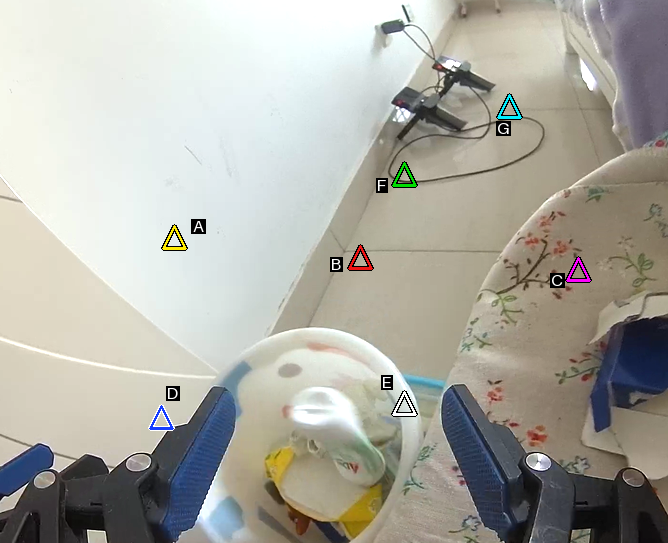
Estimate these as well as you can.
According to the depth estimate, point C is 16.3 centimetres from the camera.
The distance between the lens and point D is 31.5 centimetres.
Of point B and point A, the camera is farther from point B.
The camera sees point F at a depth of 87.8 centimetres.
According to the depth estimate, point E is 18.7 centimetres from the camera.
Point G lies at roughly 90.8 centimetres from the camera.
